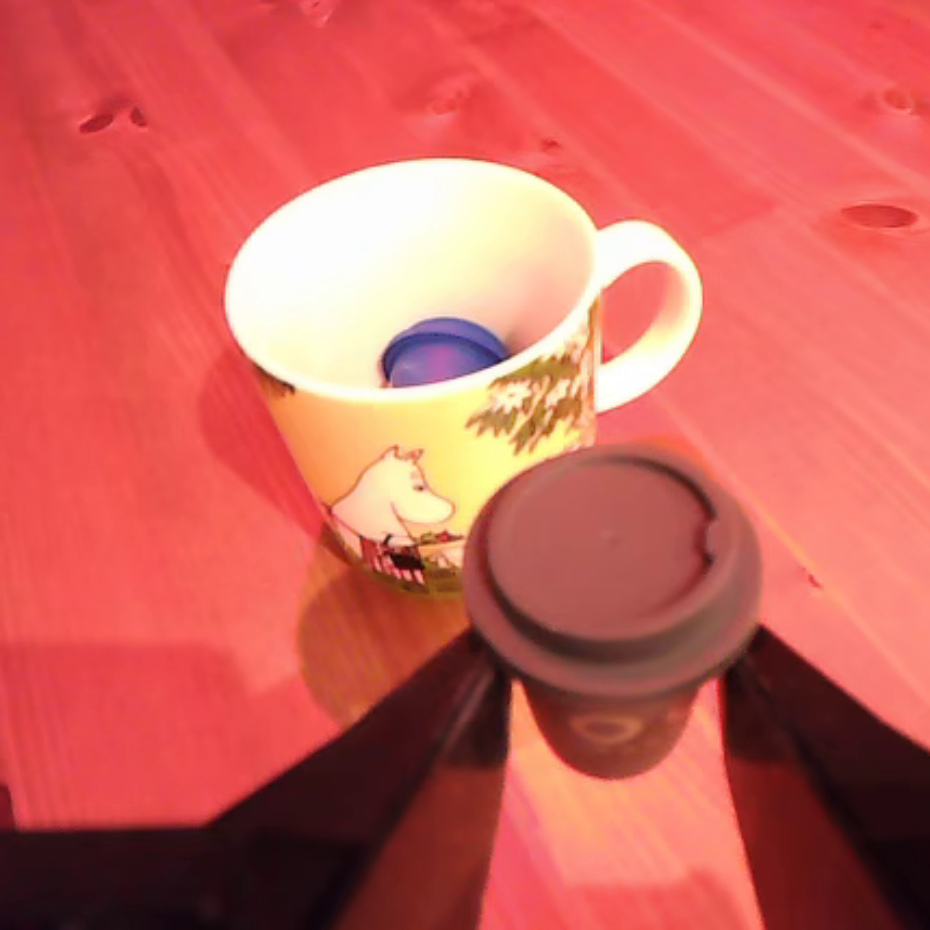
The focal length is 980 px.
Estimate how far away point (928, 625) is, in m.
0.236
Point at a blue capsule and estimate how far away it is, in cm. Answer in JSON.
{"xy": [441, 350], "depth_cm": 25.4}
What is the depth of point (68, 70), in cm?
45.7
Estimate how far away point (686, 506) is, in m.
0.105
